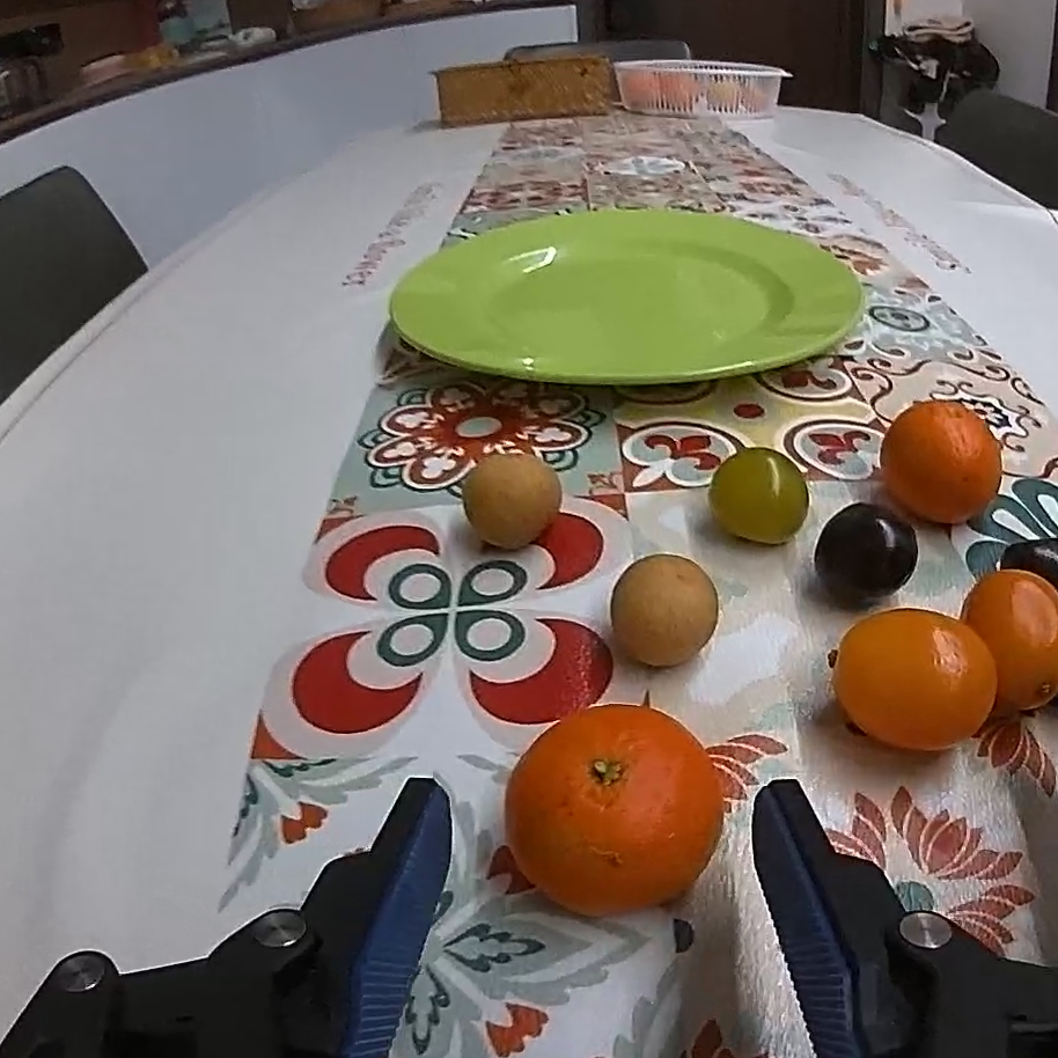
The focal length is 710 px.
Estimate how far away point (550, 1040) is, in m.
0.115
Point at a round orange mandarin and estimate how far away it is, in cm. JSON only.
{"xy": [615, 809], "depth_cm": 11.7}
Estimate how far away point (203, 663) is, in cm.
18.1
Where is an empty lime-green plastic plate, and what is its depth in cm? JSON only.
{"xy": [627, 294], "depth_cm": 32.0}
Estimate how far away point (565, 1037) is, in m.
0.116
